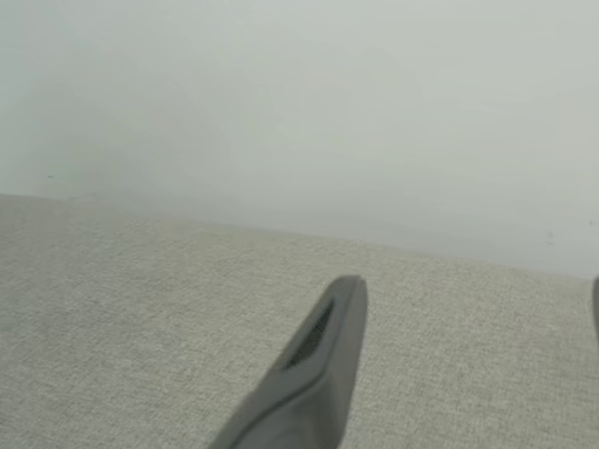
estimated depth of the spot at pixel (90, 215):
22.3 in
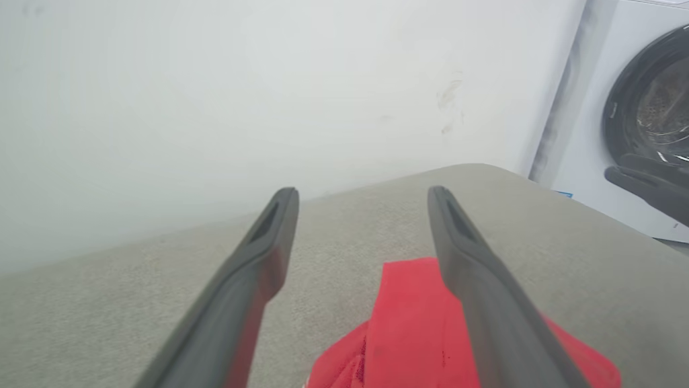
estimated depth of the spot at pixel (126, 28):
16.9 in
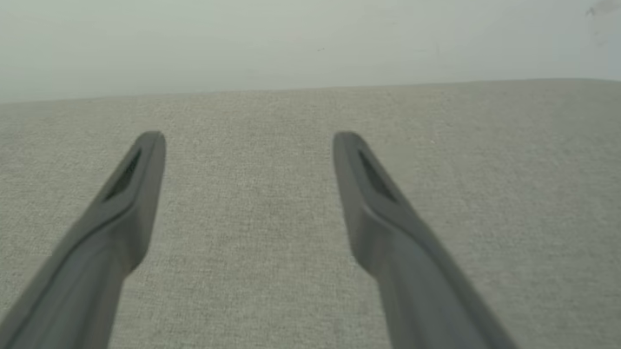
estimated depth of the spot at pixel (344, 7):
22.5 in
